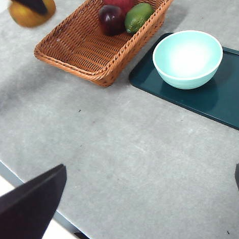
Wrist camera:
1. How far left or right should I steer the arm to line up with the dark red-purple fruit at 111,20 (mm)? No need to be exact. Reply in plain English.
Something like 84 mm left.
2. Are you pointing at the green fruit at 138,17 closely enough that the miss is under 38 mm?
no
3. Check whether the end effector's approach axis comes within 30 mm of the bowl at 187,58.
no
